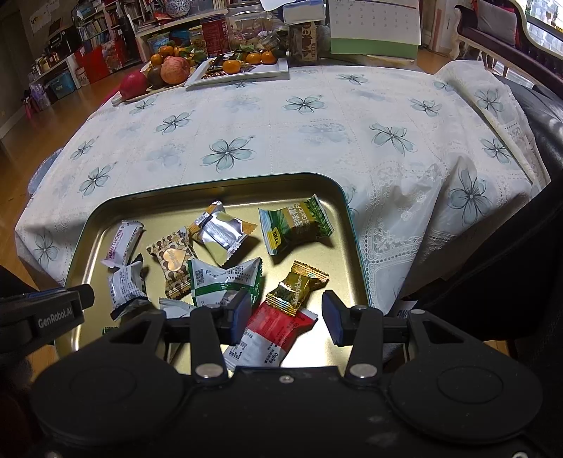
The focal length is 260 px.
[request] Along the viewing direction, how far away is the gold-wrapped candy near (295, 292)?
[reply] 20.8 cm
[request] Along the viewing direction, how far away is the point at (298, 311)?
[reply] 20.9 cm
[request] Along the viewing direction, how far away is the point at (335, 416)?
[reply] 4.3 cm
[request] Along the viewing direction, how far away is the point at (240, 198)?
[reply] 29.4 cm
